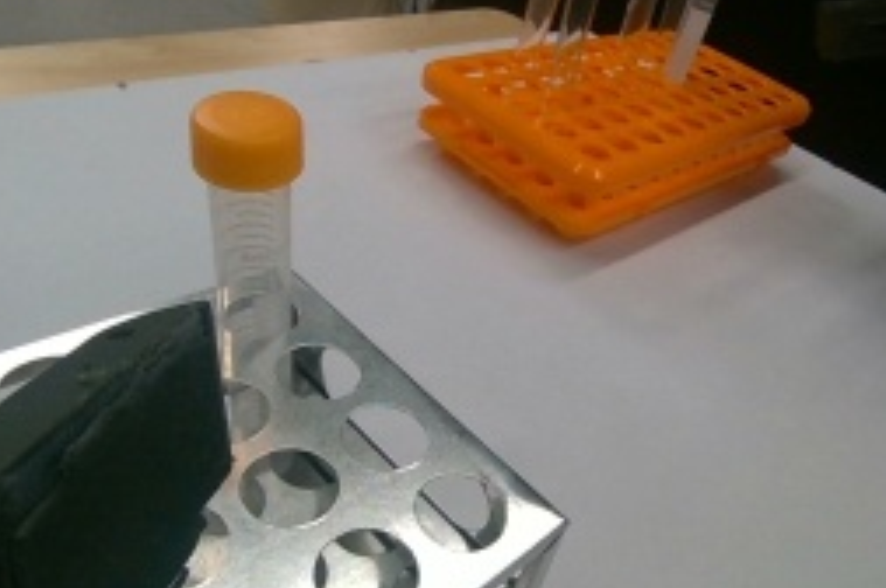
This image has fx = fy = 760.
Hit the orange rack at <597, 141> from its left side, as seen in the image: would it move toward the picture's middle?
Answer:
no
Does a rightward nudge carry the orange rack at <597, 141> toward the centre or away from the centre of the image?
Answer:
away from the centre
